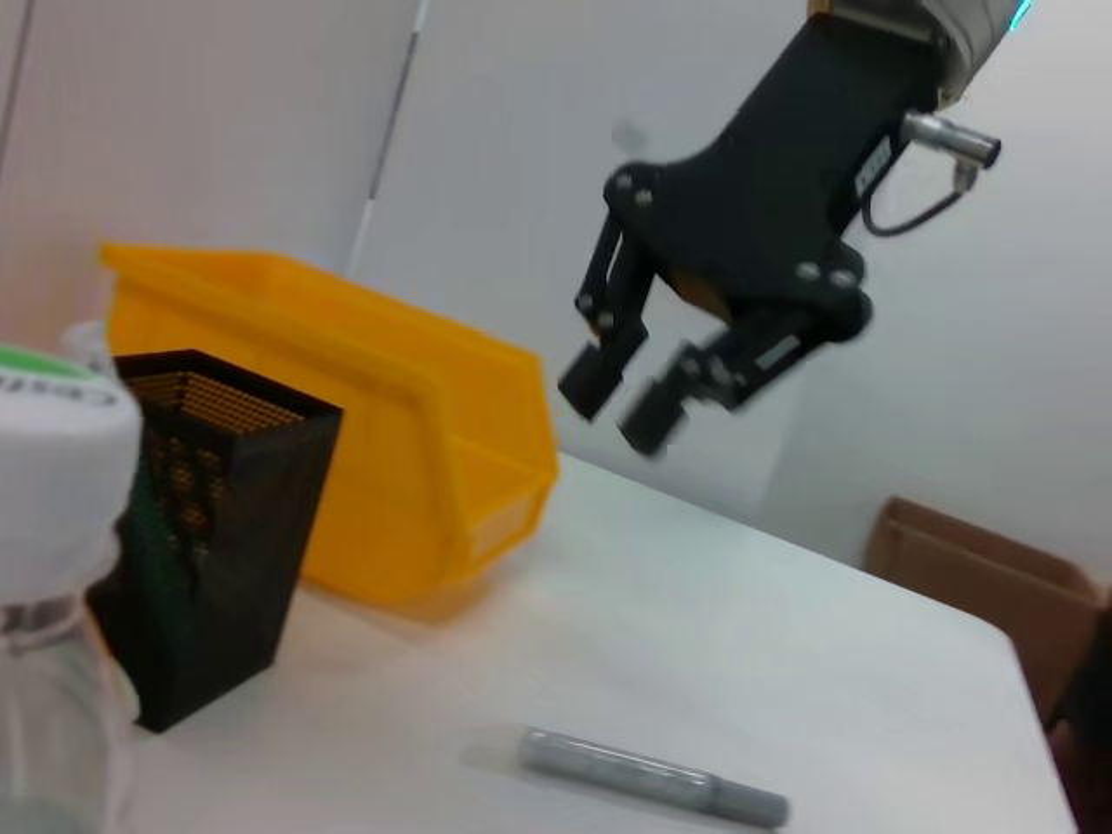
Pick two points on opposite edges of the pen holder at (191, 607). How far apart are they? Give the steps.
Physical span ≈ 13.0 cm
Opposite edges: (190, 714), (232, 365)
Span in the image = √((232 - 190)² + (714 - 365)²) = 352 px
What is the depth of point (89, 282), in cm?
61.0
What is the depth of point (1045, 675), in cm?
223.9
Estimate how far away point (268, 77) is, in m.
0.700
